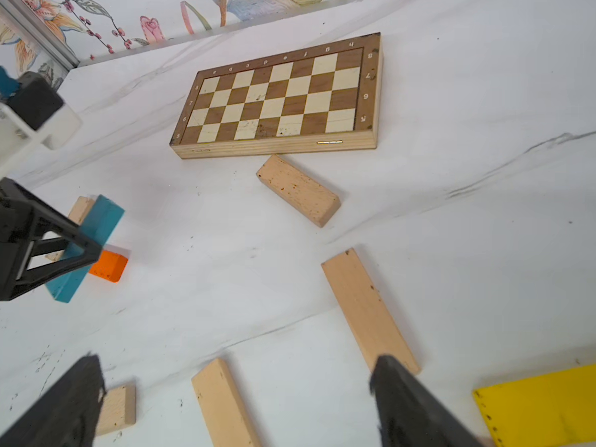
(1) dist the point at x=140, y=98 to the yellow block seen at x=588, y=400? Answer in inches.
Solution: About 23.0 in, straight-line.
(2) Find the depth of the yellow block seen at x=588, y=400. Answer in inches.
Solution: The yellow block seen at x=588, y=400 sits about 8.8 in away.
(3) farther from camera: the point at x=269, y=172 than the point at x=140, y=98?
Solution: no
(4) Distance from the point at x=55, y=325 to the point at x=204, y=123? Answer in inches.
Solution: I get 11.4 in.
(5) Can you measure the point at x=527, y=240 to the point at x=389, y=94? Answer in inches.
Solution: About 6.9 in.
